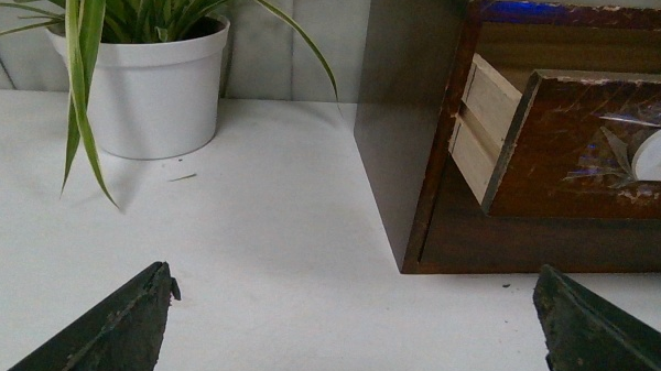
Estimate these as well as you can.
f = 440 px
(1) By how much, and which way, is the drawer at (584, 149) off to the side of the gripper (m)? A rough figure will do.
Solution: Right 0.12 m.
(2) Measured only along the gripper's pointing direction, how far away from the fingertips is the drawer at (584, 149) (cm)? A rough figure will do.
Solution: 11 cm.
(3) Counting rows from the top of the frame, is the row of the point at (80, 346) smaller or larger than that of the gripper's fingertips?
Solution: Larger.
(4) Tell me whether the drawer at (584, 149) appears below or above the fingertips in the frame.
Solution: Above.
